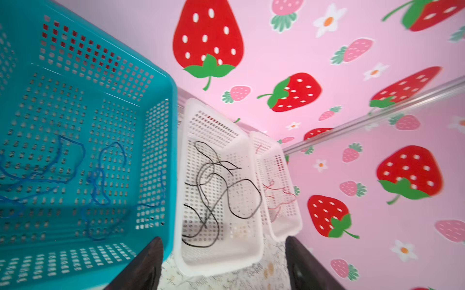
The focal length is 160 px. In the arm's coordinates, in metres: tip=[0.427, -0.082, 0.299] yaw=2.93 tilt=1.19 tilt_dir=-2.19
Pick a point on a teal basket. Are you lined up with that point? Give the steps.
Teal basket: at (83, 90)
Spot straight below the gripper: (114, 255)
Gap right in the image ≈ -0.124 m
Gap up in the image ≈ 0.266 m
Image right, in the arm's axes = (cos(yaw), sin(yaw)) = (cos(2.93), sin(2.93)) = (-0.978, 0.210)
Image up, in the arm's axes = (-sin(yaw), cos(yaw)) = (-0.210, -0.978)
Move = gap right * image right + gap up * image up = -0.124 * (-0.978, 0.210) + 0.266 * (-0.210, -0.978) = (0.065, -0.286) m
New position = tip + move = (0.427, -0.082) + (0.065, -0.286) = (0.492, -0.368) m
Distance to move = sqrt(0.065^2 + (-0.286)^2) = 0.293 m
Lined up (within 0.02 m)? 0.293 >= 0.02, so no
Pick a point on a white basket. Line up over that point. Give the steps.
White basket: at (236, 251)
Spot straight below the gripper: (114, 255)
Gap right in the image ≈ 0.271 m
Gap up in the image ≈ 0.011 m
Image right, in the arm's axes = (cos(yaw), sin(yaw)) = (cos(2.93), sin(2.93)) = (-0.978, 0.210)
Image up, in the arm's axes = (-sin(yaw), cos(yaw)) = (-0.210, -0.978)
Move = gap right * image right + gap up * image up = 0.271 * (-0.978, 0.210) + 0.011 * (-0.210, -0.978) = (-0.267, 0.046) m
New position = tip + move = (0.427, -0.082) + (-0.267, 0.046) = (0.160, -0.036) m
Distance to move = sqrt((-0.267)^2 + 0.046^2) = 0.271 m
Already lined up (within 0.02 m)? 0.271 >= 0.02, so no
